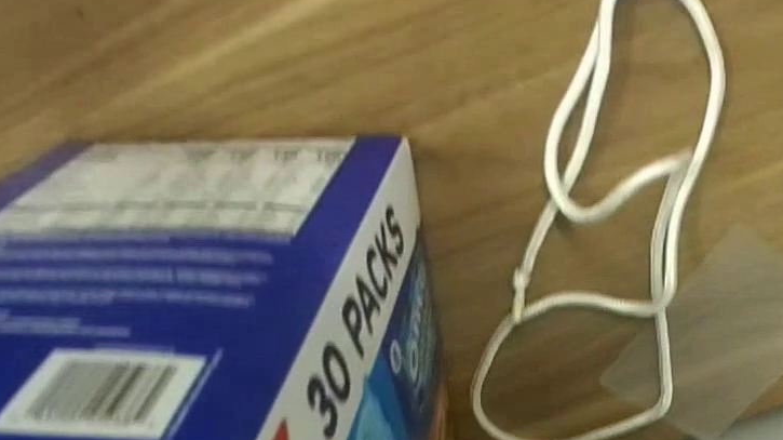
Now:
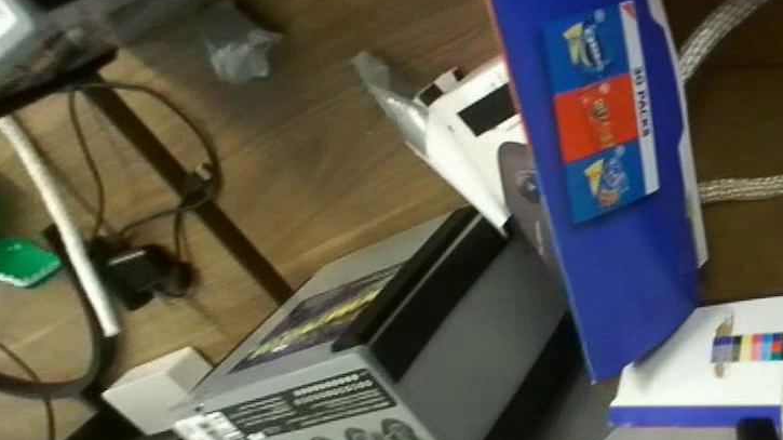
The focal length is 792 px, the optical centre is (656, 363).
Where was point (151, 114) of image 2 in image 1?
out of view
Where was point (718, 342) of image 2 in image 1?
out of view
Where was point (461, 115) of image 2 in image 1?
out of view
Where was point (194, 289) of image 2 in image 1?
out of view
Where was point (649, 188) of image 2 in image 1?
out of view
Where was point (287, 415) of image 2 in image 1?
out of view
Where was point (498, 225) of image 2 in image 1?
out of view
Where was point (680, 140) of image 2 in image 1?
out of view
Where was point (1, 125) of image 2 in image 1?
out of view
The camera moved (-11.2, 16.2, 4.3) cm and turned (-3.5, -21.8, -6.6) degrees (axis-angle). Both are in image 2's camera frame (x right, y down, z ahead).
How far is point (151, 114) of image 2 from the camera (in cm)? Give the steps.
Match in image 1: out of view, so can't triangulate
Depth ≈ 68.1 cm
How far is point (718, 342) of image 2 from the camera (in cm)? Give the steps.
Match in image 1: out of view, so can't triangulate
Depth ≈ 39.9 cm
